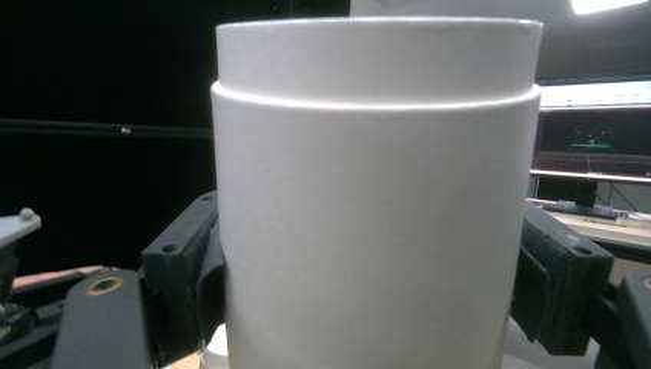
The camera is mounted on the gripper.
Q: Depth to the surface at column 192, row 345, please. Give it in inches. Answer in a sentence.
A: The depth of the surface at column 192, row 345 is 2.9 inches.
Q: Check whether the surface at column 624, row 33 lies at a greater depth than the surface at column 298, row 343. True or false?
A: True
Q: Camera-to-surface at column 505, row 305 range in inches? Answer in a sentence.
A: The distance from the camera to the surface at column 505, row 305 is 2.7 inches.
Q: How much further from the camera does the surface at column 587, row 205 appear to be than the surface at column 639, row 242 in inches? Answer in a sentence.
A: From the camera, the surface at column 587, row 205 is more distant than the surface at column 639, row 242 by 23.5 inches.
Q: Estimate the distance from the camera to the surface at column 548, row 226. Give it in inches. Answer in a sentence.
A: The surface at column 548, row 226 appears at a camera distance of 3.1 inches.
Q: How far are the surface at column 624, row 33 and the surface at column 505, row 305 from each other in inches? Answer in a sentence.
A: The surface at column 624, row 33 and the surface at column 505, row 305 are 202.5 inches apart.
